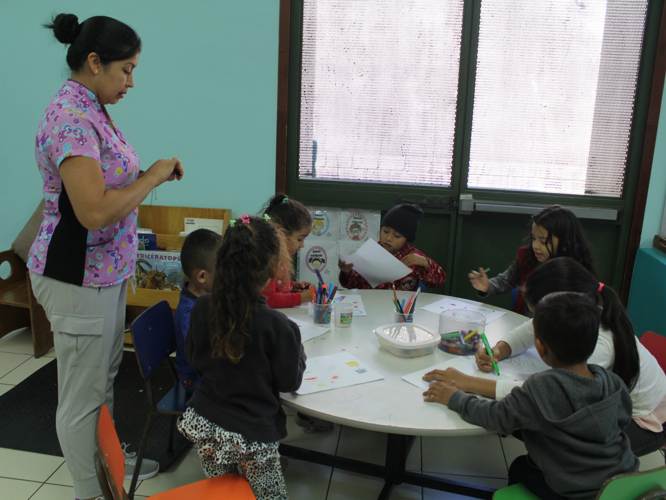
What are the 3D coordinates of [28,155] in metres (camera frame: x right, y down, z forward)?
(-2.20, -0.68, 3.51)

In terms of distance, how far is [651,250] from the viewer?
3.02 metres

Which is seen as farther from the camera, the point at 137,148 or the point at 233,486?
the point at 137,148

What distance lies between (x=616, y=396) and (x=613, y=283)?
2227 millimetres

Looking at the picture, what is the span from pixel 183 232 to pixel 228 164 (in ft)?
1.84

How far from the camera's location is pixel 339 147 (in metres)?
3.31

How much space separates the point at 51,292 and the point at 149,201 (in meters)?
2.02

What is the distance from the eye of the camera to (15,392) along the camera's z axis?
266cm

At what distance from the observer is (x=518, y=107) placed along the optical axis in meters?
3.10

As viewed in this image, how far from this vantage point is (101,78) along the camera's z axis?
1517 millimetres

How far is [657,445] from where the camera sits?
159cm

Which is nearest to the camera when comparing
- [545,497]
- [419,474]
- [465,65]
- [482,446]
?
[545,497]

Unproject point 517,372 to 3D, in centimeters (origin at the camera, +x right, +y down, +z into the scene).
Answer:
(60, 40, 156)

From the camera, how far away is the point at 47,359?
3086 mm

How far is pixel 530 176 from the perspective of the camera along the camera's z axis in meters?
3.17

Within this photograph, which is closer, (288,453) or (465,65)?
(288,453)

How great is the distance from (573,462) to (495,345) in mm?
499

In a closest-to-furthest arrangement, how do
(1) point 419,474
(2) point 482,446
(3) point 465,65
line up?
(1) point 419,474, (2) point 482,446, (3) point 465,65

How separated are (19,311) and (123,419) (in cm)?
159

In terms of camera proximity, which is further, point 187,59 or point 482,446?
point 187,59

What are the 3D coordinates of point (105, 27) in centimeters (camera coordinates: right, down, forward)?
(-69, -68, 147)

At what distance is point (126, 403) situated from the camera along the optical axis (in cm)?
261

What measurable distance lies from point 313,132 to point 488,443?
85.9 inches
